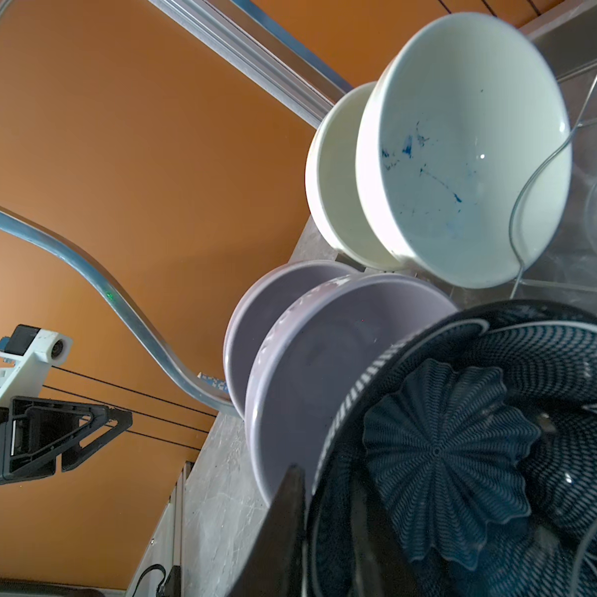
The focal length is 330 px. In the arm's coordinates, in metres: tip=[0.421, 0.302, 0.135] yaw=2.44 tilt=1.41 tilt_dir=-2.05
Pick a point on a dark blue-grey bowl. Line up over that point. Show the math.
Dark blue-grey bowl: pixel (445, 455)
Where the gripper would land: (480, 529)
Offset right in the picture ≈ 0.004 m
Offset up in the picture ≈ 0.018 m
Picture right, in the arm's axes = (cos(yaw), sin(yaw)) = (cos(2.44), sin(2.44)) = (-0.764, 0.645)
Picture up, in the arm's axes = (-sin(yaw), cos(yaw)) = (-0.645, -0.764)
Move = offset right × picture right + offset up × picture up = 0.004 × (-0.764, 0.645) + 0.018 × (-0.645, -0.764) = (-0.015, -0.011) m
New position = tip + move = (0.421, 0.302) + (-0.015, -0.011) = (0.406, 0.291) m
Distance to move = √((-0.015)² + (-0.011)²) = 0.019 m
Already lined up (within 0.02 m)? 0.019 < 0.02, so yes
